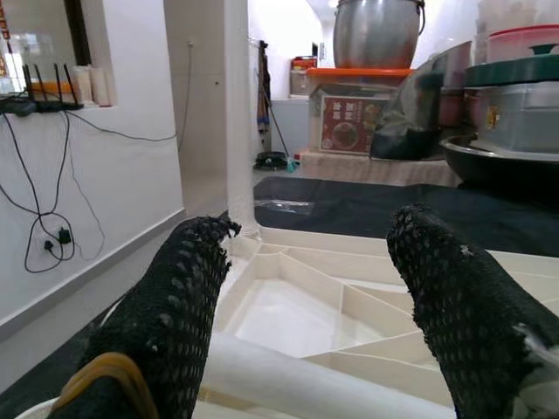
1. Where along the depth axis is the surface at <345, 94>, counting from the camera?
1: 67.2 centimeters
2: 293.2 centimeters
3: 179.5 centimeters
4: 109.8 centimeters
4
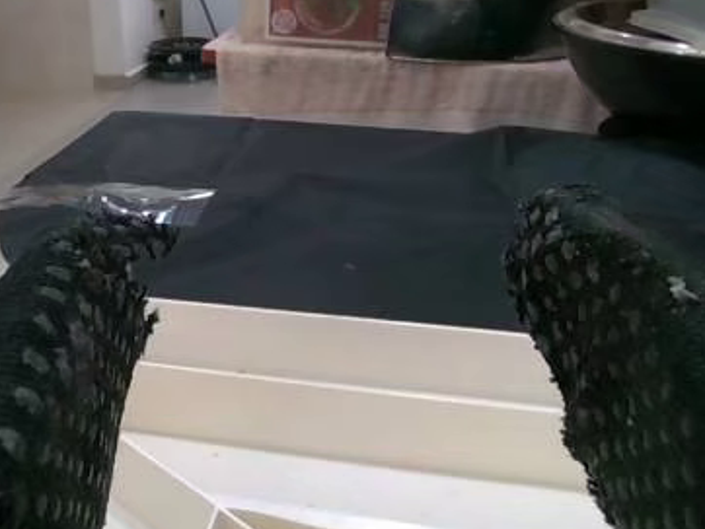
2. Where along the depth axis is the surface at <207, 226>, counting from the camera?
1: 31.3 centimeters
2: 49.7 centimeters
2
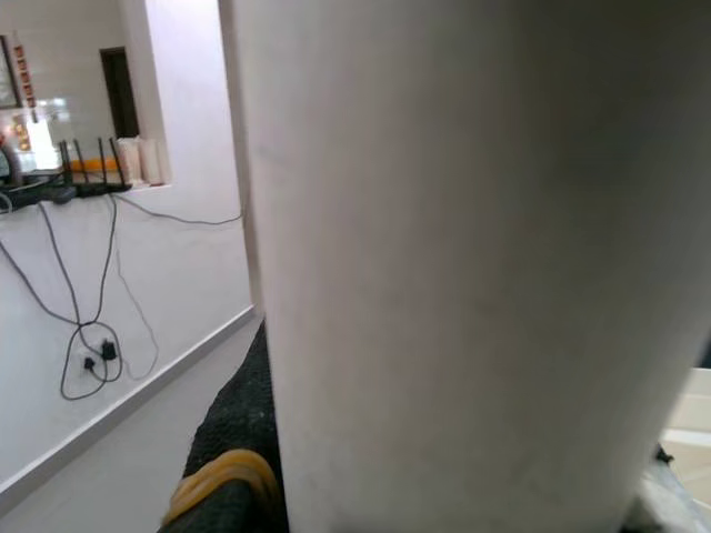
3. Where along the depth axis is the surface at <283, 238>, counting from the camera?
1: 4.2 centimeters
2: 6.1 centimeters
2
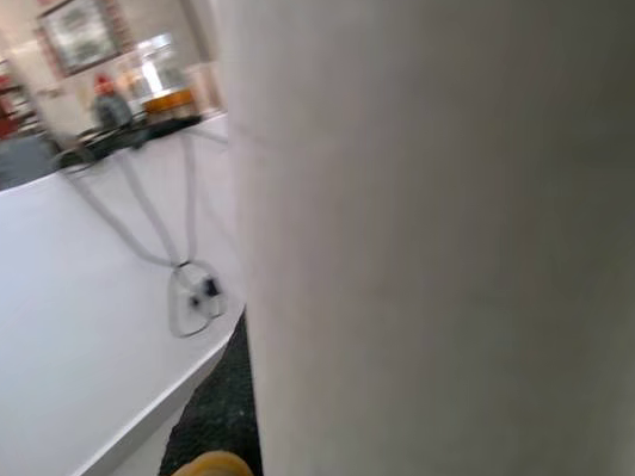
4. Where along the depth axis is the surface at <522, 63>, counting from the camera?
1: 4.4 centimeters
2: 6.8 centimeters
1
